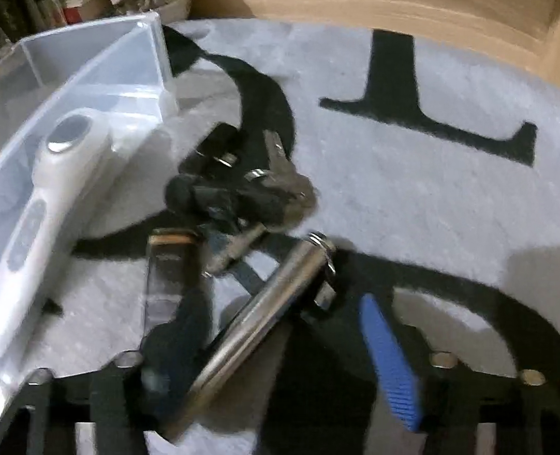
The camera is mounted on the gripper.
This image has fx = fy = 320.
(1) Any idea how far the blurred tube at pixel (261,311) is from the spot at (118,89) in meters?
Solution: A string stretched from the blurred tube at pixel (261,311) to the spot at (118,89) would measure 0.168 m.
(2) The blurred tube at pixel (261,311) closer than the spot at (442,128)? Write 1 for yes and 0 for no.
Solution: 1
(3) Work out how far the spot at (39,313) is from the camera's viewpoint. I need it in meters.
Solution: The distance between the lens and the spot at (39,313) is 0.129 m.
(4) Compute the norm of the vector from the spot at (39,313) to the spot at (452,241). I need it in meters.
Solution: The straight-line distance between the spot at (39,313) and the spot at (452,241) is 0.218 m.
(5) How far back from the lens is the spot at (30,349) in meters?
Solution: The spot at (30,349) appears at a camera distance of 0.119 m.
(6) distance camera the spot at (118,89)
I need it in meters.
Solution: The camera sees the spot at (118,89) at a depth of 0.177 m.
(7) How far apart are the spot at (30,349) and the spot at (314,317) in real space, point to point in meters?
Solution: The direct distance between the spot at (30,349) and the spot at (314,317) works out to 0.146 m.
(8) Find the distance between the spot at (224,217) and the camera. I need it in meters.
Solution: From where the picture was taken, the spot at (224,217) is about 0.150 m away.
